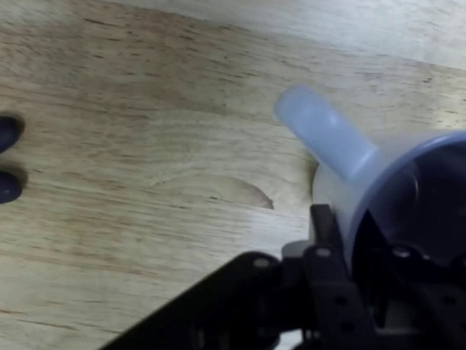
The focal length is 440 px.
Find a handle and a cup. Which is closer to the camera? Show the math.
Handle: pixel (327, 132), depth: about 17.7 cm
Cup: pixel (462, 191), depth: about 20.9 cm
Comparison: 17.7 < 20.9
Answer: handle
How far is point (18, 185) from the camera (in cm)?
25.5
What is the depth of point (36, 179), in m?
0.266
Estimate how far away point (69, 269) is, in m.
0.276
